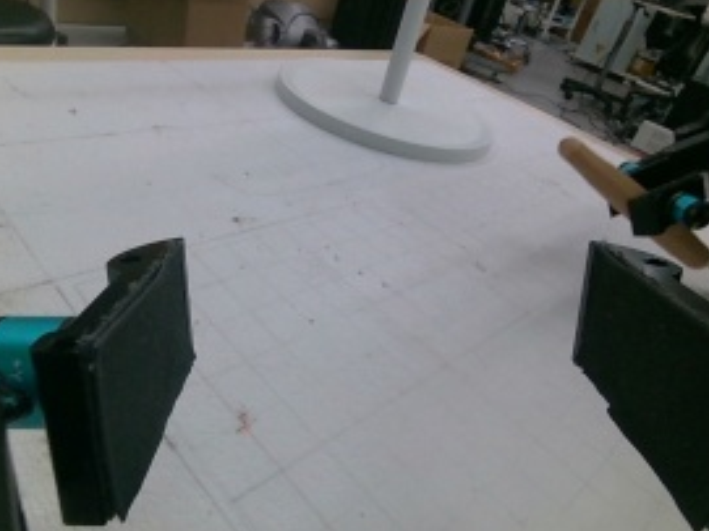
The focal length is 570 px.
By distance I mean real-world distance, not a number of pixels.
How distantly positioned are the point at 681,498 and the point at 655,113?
3772 mm

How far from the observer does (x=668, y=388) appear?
0.082m

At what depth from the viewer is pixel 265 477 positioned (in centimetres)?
18.6

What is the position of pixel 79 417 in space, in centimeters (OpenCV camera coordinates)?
(-3.3, 1.8, 6.6)

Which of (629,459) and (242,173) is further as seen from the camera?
(242,173)

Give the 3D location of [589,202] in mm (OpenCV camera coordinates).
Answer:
(196, -53, 480)

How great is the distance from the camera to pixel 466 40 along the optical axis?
2684 mm

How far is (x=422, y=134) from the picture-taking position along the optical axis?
470mm

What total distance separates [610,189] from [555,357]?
101mm

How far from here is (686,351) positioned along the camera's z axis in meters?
0.078

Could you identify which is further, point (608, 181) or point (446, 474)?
point (608, 181)

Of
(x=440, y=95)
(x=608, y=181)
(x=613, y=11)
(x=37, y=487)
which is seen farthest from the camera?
(x=613, y=11)

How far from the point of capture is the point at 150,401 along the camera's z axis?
81 mm

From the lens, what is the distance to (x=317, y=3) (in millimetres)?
2975

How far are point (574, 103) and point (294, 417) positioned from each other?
11.697 feet

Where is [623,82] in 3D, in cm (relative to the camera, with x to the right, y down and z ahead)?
(166.2, -113.4, 352.7)

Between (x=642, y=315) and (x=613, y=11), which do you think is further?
(x=613, y=11)

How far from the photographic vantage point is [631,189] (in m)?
0.313

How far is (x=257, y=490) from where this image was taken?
181mm

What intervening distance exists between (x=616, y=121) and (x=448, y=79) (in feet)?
9.841

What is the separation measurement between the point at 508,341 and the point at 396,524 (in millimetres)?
126

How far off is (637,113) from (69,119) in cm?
363.0

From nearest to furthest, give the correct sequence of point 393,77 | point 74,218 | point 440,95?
1. point 74,218
2. point 393,77
3. point 440,95
